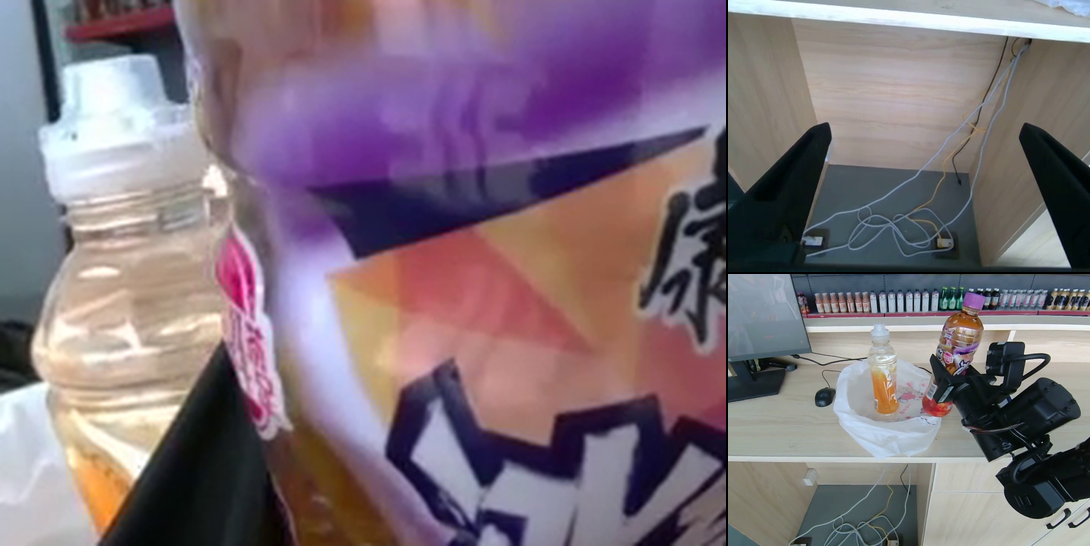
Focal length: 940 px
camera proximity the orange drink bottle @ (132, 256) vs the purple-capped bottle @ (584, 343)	The purple-capped bottle.
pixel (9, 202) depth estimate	60.2 centimetres.
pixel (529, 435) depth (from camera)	6.8 centimetres.
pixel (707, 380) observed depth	6.7 centimetres.
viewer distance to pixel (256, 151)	7.0 centimetres.
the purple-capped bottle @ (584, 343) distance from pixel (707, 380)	1.0 centimetres.
